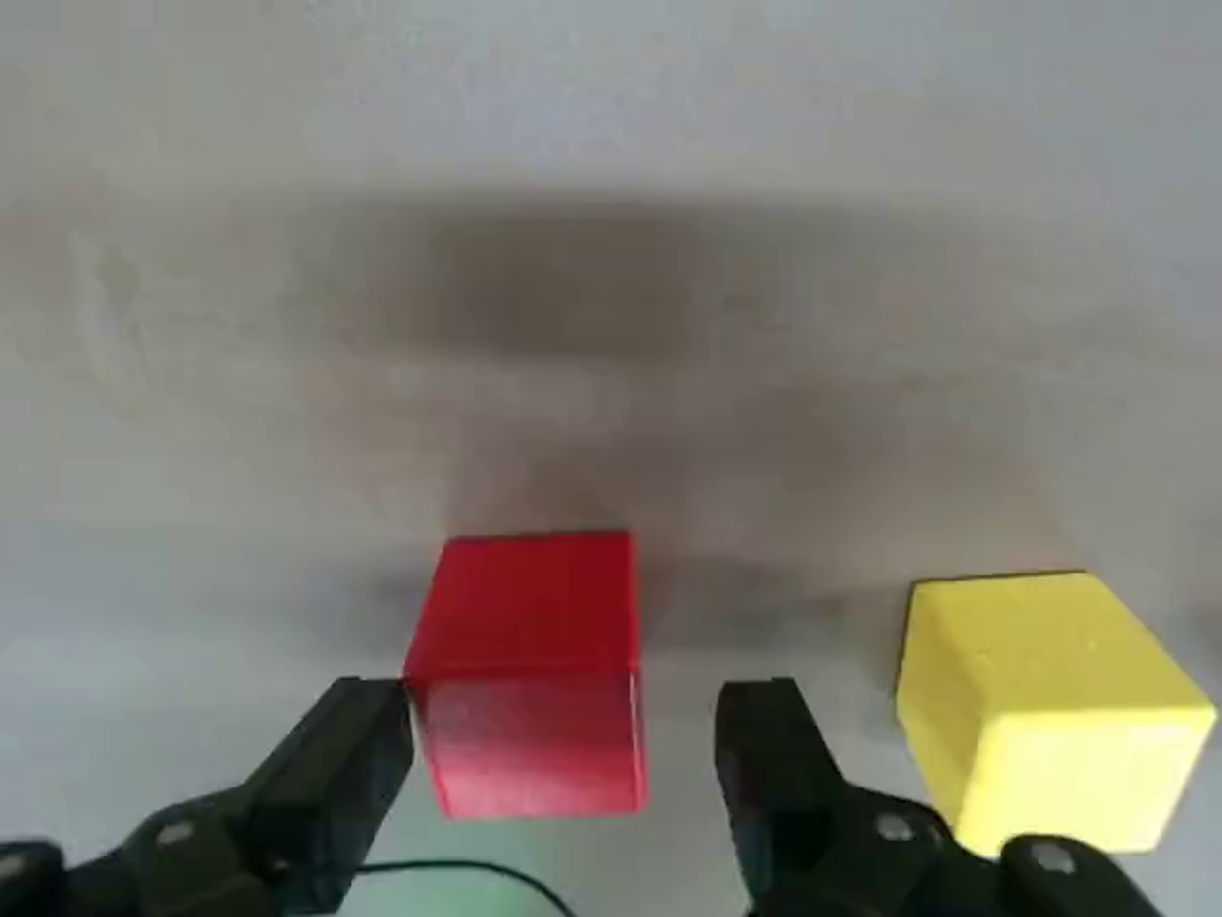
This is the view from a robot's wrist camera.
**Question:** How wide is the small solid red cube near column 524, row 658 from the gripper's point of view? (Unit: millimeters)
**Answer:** 46

